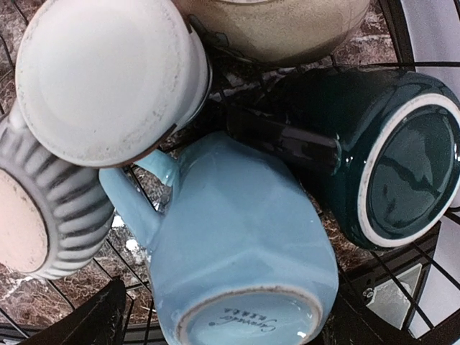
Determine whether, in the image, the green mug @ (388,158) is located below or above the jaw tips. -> Above
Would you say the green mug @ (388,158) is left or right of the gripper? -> Right
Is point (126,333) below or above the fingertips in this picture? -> Below
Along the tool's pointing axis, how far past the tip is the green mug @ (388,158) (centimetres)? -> About 0.8 centimetres
